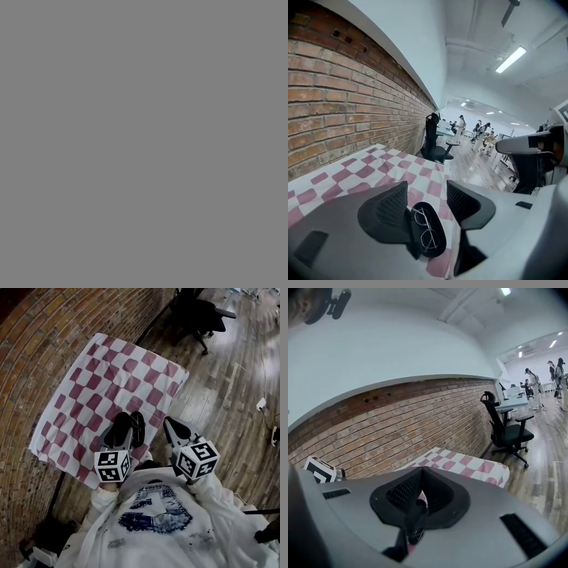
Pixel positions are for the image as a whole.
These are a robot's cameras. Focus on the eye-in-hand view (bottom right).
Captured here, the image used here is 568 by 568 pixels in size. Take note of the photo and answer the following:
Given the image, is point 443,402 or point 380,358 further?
point 443,402

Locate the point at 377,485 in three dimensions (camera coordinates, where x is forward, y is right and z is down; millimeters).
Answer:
(60, -45, 53)

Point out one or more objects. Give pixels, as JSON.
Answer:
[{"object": "case", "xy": [414, 523]}]

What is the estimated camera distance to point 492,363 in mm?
1830

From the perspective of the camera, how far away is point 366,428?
1.782ft

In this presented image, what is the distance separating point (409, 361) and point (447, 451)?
82.8cm

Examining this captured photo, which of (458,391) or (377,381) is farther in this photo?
(458,391)

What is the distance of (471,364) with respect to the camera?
1.094 metres

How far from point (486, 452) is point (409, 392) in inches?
65.48

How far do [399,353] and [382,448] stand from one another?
812 millimetres

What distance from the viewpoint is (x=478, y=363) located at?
4.070ft

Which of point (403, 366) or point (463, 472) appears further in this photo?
point (403, 366)

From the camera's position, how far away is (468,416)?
112.7cm

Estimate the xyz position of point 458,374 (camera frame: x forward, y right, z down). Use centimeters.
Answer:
(89.1, 38.1, -66.0)

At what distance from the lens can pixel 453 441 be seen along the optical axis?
96.3cm

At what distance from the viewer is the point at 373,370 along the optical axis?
1.487 feet

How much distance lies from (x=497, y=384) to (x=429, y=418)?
2672mm

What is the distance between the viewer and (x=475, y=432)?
3.983 feet
